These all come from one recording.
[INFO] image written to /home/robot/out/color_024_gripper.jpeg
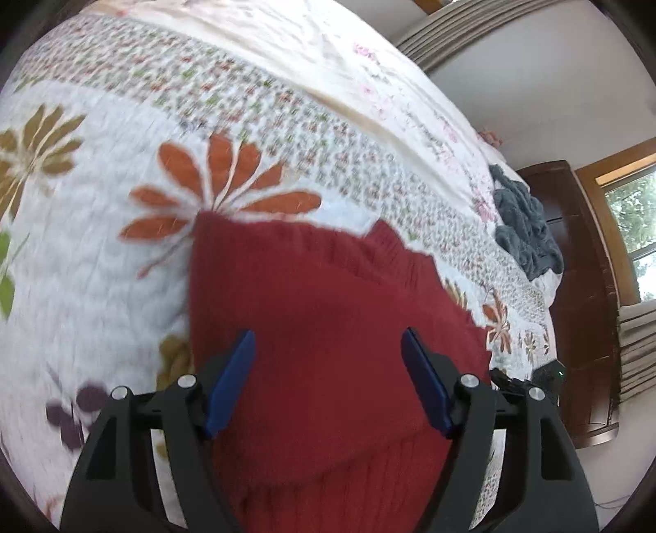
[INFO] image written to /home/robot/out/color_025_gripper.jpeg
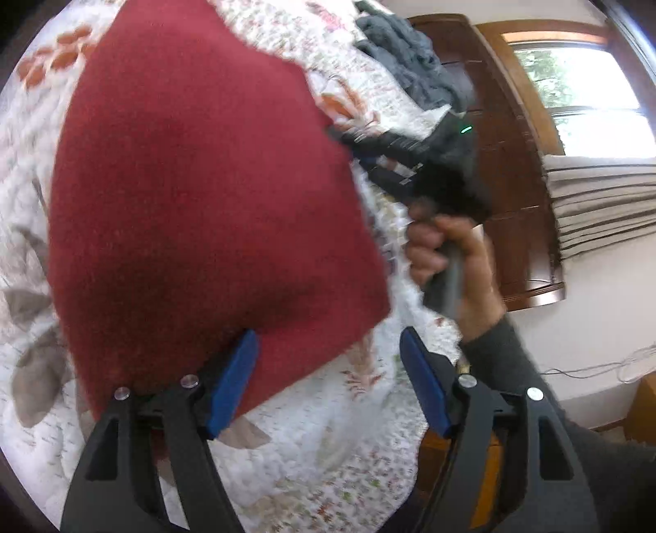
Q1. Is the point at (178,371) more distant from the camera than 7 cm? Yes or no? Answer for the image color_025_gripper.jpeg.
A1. Yes

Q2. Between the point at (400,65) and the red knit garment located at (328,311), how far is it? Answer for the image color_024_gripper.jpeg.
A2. 100.5 cm

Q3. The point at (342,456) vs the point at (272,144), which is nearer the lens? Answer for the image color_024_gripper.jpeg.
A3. The point at (342,456)

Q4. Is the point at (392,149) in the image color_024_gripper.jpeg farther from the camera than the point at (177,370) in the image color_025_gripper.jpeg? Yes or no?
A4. Yes

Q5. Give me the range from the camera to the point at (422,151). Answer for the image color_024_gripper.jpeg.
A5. 53.2 cm

